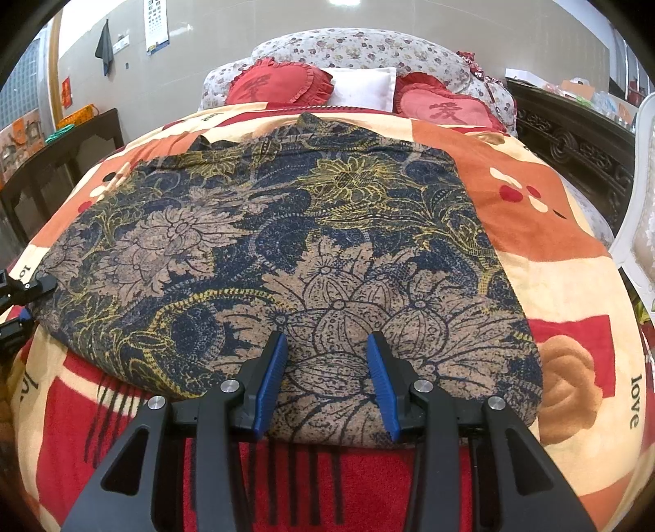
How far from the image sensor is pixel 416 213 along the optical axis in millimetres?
177

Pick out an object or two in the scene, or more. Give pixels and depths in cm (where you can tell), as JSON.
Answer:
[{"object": "dark cabinet", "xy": [62, 164]}, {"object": "white pillow", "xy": [364, 88], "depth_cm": 64.9}, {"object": "white chair", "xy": [639, 229]}]

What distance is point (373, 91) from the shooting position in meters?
0.66

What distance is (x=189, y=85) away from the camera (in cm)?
96.3

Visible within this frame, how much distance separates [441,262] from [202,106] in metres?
1.16

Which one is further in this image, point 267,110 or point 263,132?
point 267,110

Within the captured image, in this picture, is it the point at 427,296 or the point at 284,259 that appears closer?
the point at 427,296

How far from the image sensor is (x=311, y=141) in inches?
9.76

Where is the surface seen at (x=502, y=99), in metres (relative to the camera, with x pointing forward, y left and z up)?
(0.656, -0.718, 0.721)

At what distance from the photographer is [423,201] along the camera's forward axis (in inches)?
7.31

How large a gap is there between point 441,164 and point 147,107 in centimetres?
178.3

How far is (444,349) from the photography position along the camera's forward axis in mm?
107

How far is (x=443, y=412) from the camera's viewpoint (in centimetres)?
6.0

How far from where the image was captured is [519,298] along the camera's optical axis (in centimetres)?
18.8

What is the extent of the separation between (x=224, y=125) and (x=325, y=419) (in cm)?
41.5

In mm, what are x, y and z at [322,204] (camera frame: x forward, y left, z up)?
(194, 5, 56)

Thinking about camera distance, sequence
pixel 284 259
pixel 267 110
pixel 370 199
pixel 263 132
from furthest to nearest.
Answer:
pixel 267 110 > pixel 263 132 > pixel 370 199 > pixel 284 259
